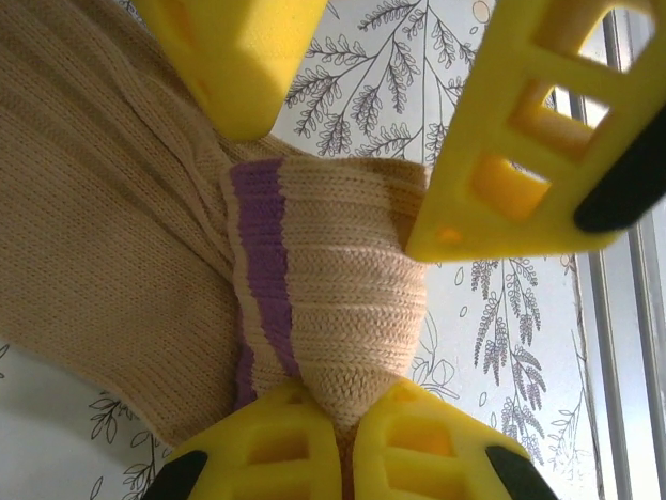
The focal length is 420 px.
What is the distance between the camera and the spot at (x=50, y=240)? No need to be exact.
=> 10 cm
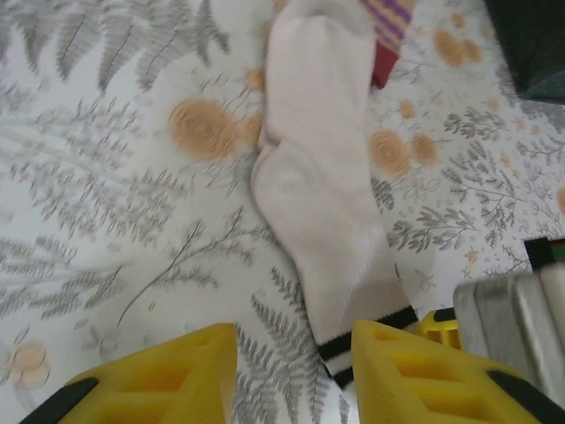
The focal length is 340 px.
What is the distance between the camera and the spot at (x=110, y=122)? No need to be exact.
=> 18 cm
